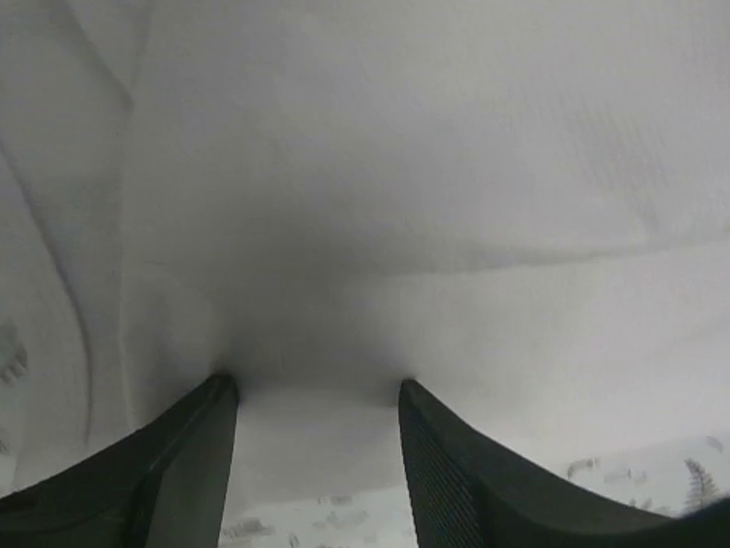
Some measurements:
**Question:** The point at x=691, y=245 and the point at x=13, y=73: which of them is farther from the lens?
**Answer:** point at x=691, y=245

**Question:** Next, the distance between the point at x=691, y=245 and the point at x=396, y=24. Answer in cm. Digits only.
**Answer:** 8.8

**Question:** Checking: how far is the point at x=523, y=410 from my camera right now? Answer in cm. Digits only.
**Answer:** 17.1

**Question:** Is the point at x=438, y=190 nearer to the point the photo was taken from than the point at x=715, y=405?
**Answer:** yes

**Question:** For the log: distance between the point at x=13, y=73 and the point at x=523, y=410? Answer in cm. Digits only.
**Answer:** 14.4

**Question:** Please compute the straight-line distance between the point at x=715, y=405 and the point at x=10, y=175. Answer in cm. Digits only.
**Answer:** 19.2

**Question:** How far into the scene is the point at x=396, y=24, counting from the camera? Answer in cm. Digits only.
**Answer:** 10.7

